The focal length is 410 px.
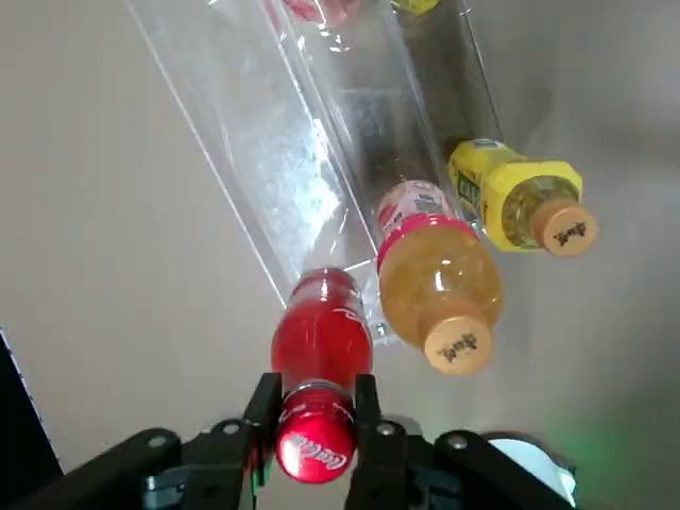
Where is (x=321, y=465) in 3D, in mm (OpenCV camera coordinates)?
(-6, 61, 122)

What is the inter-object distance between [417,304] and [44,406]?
2.148 ft

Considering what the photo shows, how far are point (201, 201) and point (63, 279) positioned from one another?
0.223m

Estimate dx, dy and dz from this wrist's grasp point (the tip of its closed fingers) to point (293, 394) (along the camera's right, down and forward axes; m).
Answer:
(-0.007, -0.008, -0.025)

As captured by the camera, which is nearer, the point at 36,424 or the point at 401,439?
the point at 401,439

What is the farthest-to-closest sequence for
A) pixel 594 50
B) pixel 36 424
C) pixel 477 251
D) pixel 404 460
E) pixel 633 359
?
pixel 36 424
pixel 633 359
pixel 594 50
pixel 477 251
pixel 404 460

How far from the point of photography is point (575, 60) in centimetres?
38.6

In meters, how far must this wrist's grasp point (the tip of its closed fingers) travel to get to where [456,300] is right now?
0.075

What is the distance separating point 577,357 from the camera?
0.500m

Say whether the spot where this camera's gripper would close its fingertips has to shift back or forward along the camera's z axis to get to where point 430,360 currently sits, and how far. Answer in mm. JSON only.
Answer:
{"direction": "forward", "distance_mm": 19}

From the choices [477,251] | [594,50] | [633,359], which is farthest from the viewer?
[633,359]

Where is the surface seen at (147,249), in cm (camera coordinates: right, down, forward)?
(-23.5, -1.4, 49.7)

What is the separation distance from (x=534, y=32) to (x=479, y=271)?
29.7cm

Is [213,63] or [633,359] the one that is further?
[633,359]

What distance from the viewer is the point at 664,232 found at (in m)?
0.437

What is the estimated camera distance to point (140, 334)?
0.542 metres

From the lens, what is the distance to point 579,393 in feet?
1.699

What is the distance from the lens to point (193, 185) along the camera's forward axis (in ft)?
1.519

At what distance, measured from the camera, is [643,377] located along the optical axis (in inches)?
19.74

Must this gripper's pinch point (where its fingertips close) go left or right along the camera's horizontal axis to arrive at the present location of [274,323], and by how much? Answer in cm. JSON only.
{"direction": "left", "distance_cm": 7.6}

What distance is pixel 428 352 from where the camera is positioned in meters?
0.174

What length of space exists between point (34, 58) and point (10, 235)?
0.704 ft

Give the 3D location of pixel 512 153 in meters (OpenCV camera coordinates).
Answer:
(0.143, -0.090, 0.344)

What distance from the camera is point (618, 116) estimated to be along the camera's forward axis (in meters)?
0.400

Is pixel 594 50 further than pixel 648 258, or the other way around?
pixel 648 258

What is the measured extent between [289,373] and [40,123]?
1.547ft

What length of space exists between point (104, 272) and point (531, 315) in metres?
0.524
